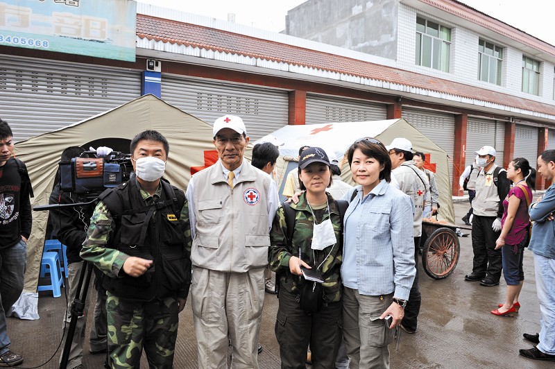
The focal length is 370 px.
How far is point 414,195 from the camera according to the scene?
4.29m

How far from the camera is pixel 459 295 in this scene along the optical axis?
15.7 ft

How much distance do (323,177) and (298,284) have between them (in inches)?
25.5

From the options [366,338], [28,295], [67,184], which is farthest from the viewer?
[28,295]

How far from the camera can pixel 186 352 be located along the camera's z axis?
325 centimetres

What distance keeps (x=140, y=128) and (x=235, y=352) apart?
3592 mm

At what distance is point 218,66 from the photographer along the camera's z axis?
328 inches

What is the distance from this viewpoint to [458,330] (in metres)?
3.80

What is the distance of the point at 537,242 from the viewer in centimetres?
321

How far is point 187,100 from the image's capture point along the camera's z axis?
27.0 feet

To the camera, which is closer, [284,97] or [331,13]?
[284,97]

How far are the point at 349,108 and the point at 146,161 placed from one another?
9.61m

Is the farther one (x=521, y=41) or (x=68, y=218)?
(x=521, y=41)

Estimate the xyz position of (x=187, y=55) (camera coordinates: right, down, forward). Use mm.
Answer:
(-1750, -2506, 7293)

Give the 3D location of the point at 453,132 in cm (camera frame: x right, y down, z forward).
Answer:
(676, -199, 1439)

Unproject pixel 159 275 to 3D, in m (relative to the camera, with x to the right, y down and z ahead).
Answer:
(-0.67, 0.52, 2.13)

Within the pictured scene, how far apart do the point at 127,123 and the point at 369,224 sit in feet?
12.5

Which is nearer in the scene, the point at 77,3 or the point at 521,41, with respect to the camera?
the point at 77,3

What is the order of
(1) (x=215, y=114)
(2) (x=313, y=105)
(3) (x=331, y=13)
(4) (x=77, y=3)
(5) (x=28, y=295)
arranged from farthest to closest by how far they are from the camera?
(3) (x=331, y=13)
(2) (x=313, y=105)
(1) (x=215, y=114)
(4) (x=77, y=3)
(5) (x=28, y=295)

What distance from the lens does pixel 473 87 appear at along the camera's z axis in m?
15.4

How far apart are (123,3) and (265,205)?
591cm

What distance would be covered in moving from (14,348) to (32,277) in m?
1.14

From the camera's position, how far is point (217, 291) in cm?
216
